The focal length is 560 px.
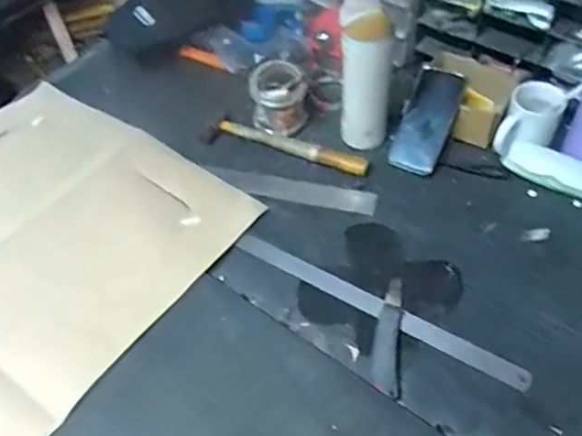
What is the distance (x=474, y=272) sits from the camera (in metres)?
0.823

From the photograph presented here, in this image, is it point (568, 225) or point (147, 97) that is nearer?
point (568, 225)

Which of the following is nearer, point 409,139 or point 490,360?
point 490,360

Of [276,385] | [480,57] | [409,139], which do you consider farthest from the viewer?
[480,57]

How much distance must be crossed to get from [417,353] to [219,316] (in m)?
0.269

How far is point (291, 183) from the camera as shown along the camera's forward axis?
36.93 inches

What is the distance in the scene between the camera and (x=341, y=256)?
837 mm

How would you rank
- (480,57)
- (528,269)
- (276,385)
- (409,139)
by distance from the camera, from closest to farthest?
(276,385) < (528,269) < (409,139) < (480,57)

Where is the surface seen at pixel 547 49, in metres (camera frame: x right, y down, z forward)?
(0.416, -0.274, 0.916)

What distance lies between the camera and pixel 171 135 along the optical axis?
3.506 feet

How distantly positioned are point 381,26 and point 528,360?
50.5cm

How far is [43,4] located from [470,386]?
191.2cm

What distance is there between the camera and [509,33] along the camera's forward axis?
0.952 m

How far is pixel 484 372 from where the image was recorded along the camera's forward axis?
0.704 meters

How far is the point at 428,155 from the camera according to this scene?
916 mm

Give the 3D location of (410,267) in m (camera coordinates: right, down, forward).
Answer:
(0.176, 0.072, 0.830)

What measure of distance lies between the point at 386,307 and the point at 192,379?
10.86 inches

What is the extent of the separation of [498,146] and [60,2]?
1.724 metres

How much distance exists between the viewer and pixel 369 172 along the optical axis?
92.1 cm

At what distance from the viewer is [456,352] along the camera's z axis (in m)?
0.729

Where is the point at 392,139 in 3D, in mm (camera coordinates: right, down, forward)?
(175, -135, 967)

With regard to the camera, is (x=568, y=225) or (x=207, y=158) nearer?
(x=568, y=225)

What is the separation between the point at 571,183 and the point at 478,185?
0.451ft
